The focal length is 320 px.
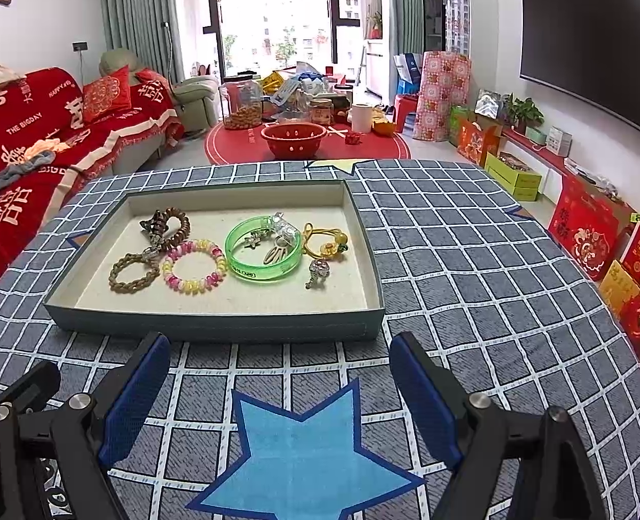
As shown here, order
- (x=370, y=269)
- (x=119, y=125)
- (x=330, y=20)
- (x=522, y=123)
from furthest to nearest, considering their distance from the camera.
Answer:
(x=330, y=20) > (x=522, y=123) > (x=119, y=125) > (x=370, y=269)

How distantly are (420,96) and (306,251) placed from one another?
2.53 m

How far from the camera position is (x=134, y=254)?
0.30 m

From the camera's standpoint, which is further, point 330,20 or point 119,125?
point 330,20

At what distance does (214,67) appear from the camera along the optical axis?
3.80 m

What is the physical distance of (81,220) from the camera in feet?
1.23

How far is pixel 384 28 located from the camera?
8.996 ft

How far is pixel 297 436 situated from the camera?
0.17 meters

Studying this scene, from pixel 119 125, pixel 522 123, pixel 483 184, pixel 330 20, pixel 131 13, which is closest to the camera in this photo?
pixel 483 184

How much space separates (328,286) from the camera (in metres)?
0.28

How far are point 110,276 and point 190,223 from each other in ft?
0.39

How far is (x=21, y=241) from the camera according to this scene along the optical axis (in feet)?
2.08

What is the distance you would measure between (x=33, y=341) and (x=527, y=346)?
452mm

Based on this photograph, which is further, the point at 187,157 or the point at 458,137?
the point at 458,137

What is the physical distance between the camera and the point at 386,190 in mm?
432

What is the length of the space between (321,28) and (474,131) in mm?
3140

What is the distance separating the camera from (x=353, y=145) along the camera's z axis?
0.93 m

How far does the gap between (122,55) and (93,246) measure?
2.71 meters

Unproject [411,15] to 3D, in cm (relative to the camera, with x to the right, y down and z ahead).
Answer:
(107.4, -252.7, 246.8)

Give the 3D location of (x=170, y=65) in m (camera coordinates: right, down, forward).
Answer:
(-1.491, -2.045, 2.539)

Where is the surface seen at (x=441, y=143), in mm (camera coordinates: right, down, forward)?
(1037, -951, 2371)

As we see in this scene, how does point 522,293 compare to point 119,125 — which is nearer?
point 522,293

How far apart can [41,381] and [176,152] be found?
8.065 ft
